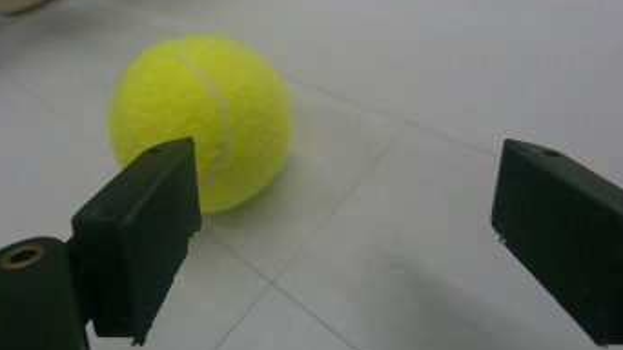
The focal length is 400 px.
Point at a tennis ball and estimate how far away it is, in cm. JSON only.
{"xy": [201, 92], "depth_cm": 12.6}
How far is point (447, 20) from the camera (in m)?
0.235
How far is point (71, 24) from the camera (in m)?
0.322
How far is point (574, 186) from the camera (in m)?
0.073
